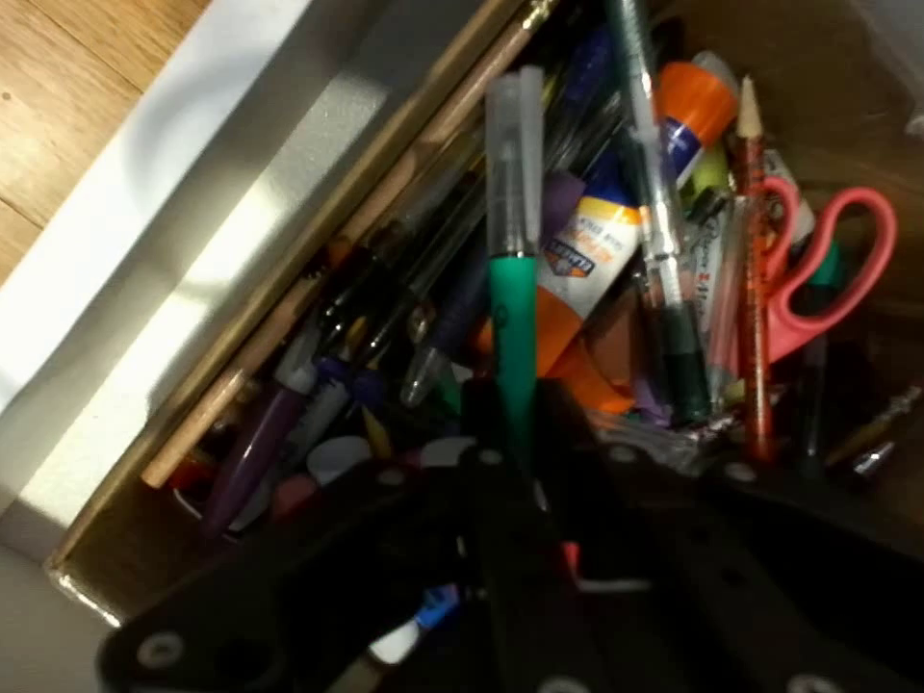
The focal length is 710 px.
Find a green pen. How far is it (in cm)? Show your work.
Position in the image: (513, 92)
Edges: (488, 269), (535, 269)
Span in the image = 535 - 488 = 47 px
Actual span ≈ 1.0 cm
Depth = focal length · actual span / span in the image = 710 · 1.0 / 47 = 15.1 cm
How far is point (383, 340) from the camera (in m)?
0.194
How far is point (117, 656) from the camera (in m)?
0.082
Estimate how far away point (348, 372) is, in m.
0.197
